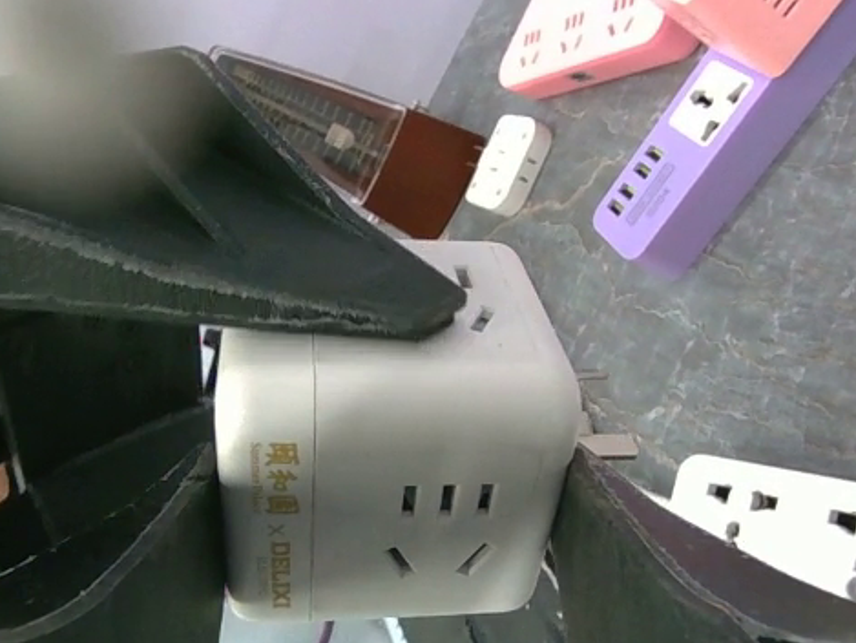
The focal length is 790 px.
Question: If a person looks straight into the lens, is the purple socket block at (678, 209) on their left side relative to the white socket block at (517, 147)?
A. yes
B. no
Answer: A. yes

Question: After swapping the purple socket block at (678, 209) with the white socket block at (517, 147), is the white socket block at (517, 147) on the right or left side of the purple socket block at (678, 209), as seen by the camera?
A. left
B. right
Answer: B. right

